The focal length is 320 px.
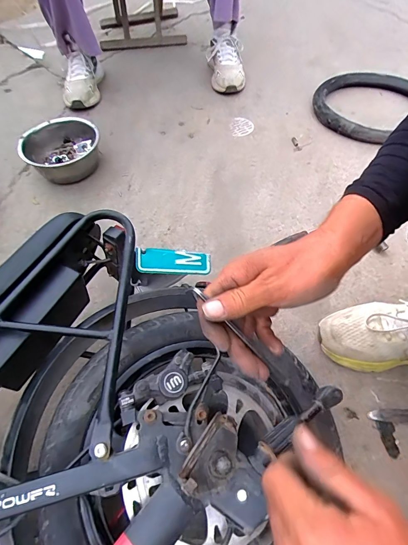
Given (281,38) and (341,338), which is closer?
(341,338)

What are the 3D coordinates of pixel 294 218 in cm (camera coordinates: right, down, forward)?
(19.8, -11.8, 70.1)

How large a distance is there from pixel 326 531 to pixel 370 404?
37.1 centimetres

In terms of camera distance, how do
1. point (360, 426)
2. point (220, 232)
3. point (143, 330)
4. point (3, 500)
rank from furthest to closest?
point (220, 232) → point (360, 426) → point (143, 330) → point (3, 500)

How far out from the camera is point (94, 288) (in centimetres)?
60.3

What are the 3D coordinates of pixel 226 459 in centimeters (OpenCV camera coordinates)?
(2.0, 16.9, 29.0)

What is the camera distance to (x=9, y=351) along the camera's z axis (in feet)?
1.12

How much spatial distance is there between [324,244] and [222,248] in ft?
1.31

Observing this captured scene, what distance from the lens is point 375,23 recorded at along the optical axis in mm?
1274

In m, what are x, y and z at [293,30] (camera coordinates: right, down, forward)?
(0.343, -0.931, 1.239)

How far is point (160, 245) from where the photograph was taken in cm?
67.4

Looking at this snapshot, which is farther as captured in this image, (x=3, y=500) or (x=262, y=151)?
(x=262, y=151)

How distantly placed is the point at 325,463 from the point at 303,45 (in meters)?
1.38

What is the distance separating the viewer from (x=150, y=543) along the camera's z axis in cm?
27.7

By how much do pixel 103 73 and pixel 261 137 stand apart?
502 millimetres

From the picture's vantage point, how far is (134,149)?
0.82 m

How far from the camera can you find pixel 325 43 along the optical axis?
1182 millimetres

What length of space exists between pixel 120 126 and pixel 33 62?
382 millimetres

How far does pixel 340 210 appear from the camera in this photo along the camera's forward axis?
0.28 metres

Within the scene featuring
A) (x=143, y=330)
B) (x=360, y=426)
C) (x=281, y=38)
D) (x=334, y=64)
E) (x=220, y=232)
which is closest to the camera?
(x=143, y=330)

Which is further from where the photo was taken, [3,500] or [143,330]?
[143,330]

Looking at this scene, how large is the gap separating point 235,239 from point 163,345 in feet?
1.06

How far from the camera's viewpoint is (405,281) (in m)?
0.61
